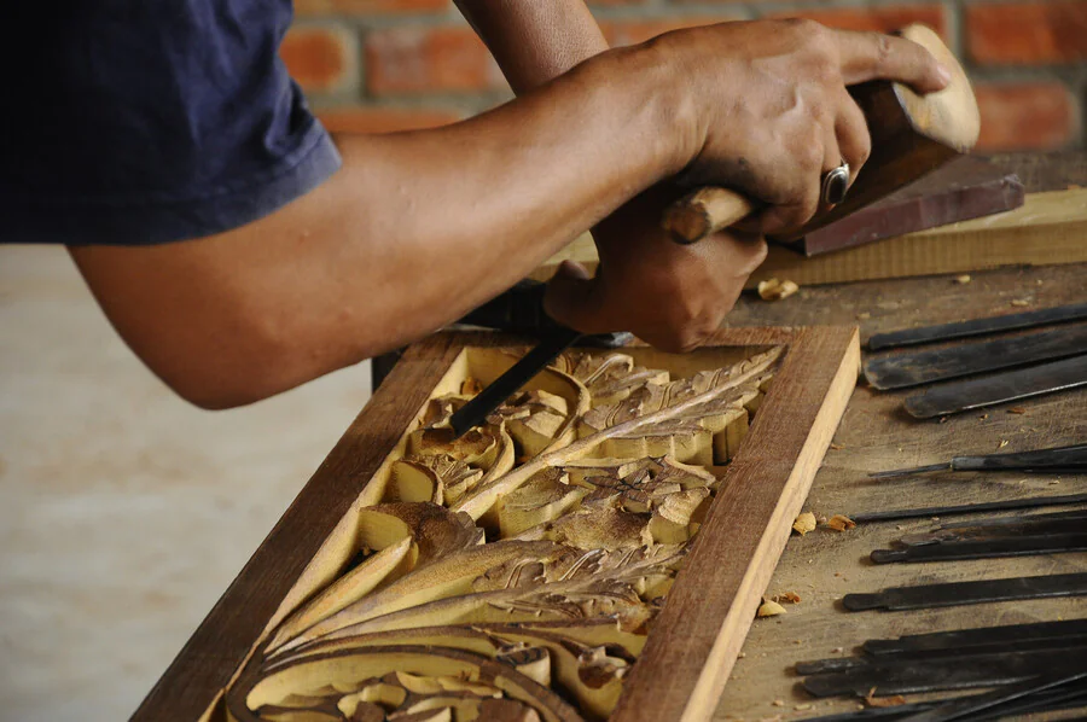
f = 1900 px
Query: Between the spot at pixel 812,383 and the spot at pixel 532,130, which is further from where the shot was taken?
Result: the spot at pixel 812,383
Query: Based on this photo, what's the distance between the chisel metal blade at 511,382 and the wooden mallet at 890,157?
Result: 26.3 centimeters
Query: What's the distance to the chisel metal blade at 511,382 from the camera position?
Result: 115.5 centimeters
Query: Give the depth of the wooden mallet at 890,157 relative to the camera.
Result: 111.4 centimeters
